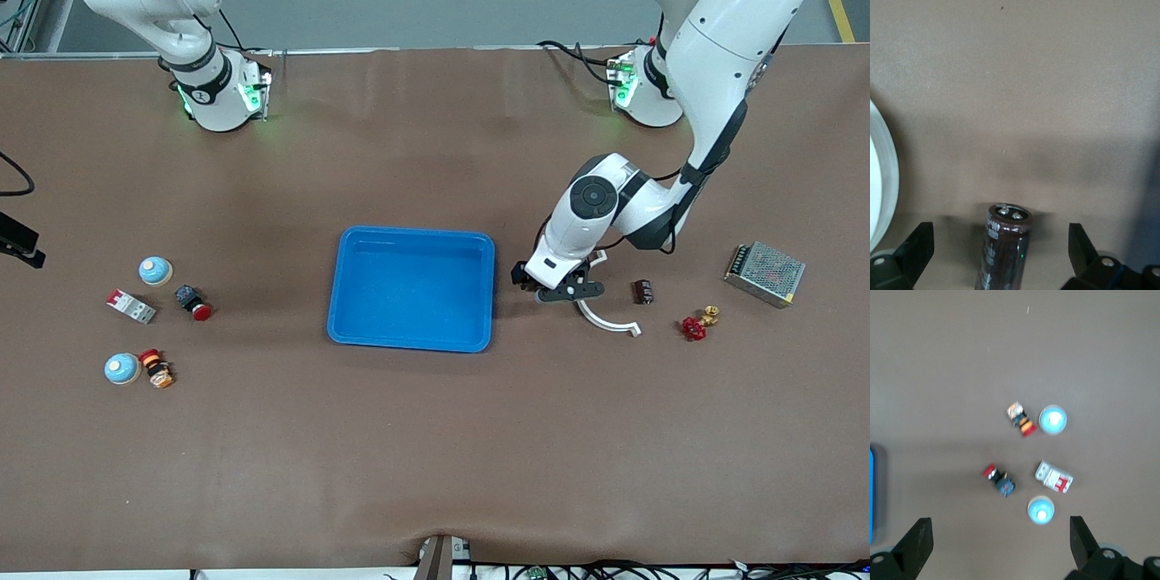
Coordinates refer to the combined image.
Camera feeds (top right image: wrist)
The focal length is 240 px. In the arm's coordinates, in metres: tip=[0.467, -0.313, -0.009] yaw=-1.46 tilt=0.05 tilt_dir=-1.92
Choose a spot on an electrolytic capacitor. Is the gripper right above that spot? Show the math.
Electrolytic capacitor: pixel (1003, 254)
Spot straight below the gripper: (1001, 235)
Error right in the image ≈ 0.002 m
Error up in the image ≈ 0.005 m (as if seen from straight overhead; perspective puts the point's pixel below the landing spot)
Image right, in the arm's axes = (cos(yaw), sin(yaw)) = (cos(-1.46), sin(-1.46)) = (0.111, -0.994)
Image up, in the arm's axes = (-sin(yaw), cos(yaw)) = (0.994, 0.111)
Move = error right × image right + error up × image up = 0.002 × (0.111, -0.994) + 0.005 × (0.994, 0.111) = (0.005, -0.001) m
Goal = tip + move = (0.467, -0.313) + (0.005, -0.001) = (0.472, -0.314) m
Length of the move = √(0.005² + (-0.001)²) = 0.005 m
Lined up (within 0.02 m)? 0.005 < 0.02, so yes
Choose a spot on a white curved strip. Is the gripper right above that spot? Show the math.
White curved strip: pixel (877, 164)
Spot straight below the gripper: (1001, 235)
Error right in the image ≈ -0.065 m
Error up in the image ≈ 0.058 m
Image right, in the arm's axes = (cos(yaw), sin(yaw)) = (cos(-1.46), sin(-1.46)) = (0.111, -0.994)
Image up, in the arm's axes = (-sin(yaw), cos(yaw)) = (0.994, 0.111)
Move = error right × image right + error up × image up = -0.065 × (0.111, -0.994) + 0.058 × (0.994, 0.111) = (0.050, 0.071) m
Goal = tip + move = (0.467, -0.313) + (0.050, 0.071) = (0.517, -0.242) m
Length of the move = √(0.050² + 0.071²) = 0.087 m
Lined up (within 0.02 m)? 0.087 ≥ 0.02, so no
